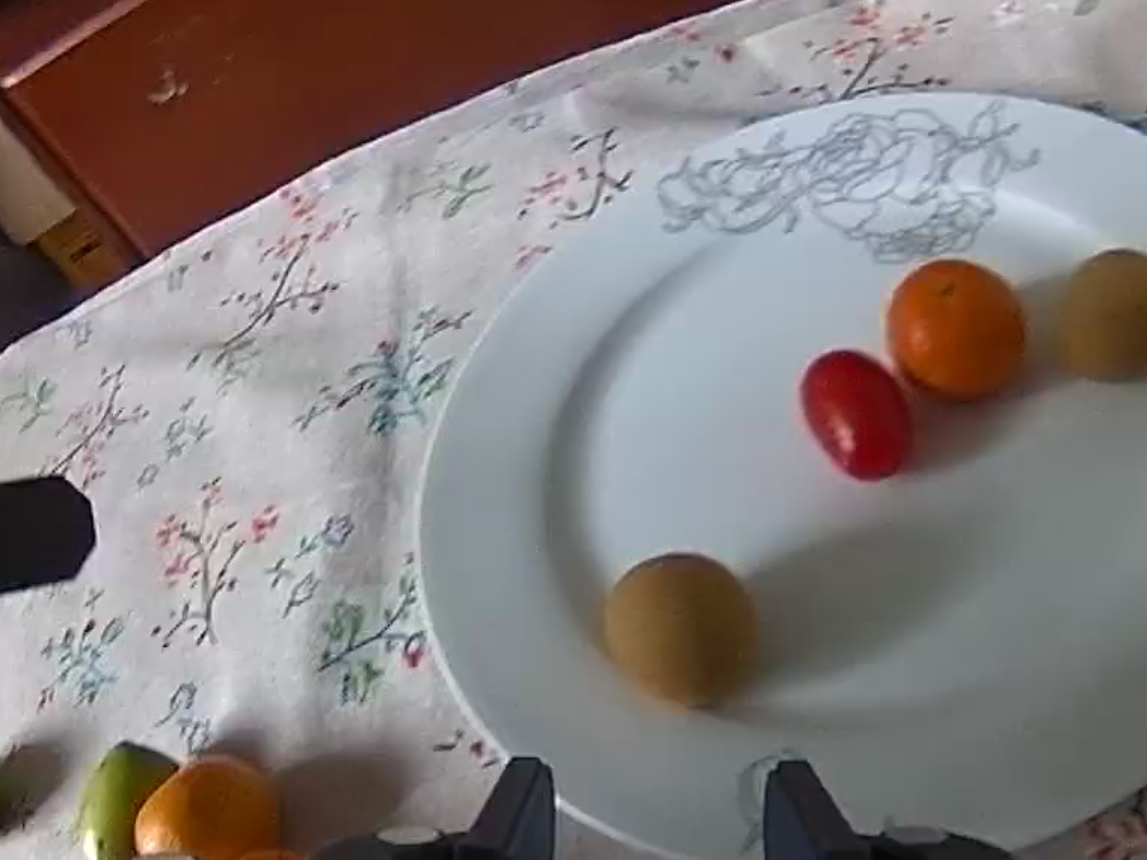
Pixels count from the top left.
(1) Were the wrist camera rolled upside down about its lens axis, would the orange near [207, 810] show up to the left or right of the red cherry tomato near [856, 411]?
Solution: right
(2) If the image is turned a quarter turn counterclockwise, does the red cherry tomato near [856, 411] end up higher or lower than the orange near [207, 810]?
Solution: higher
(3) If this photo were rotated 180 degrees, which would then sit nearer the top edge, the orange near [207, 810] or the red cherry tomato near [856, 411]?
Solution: the orange
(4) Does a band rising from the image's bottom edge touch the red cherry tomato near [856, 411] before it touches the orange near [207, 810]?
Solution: no
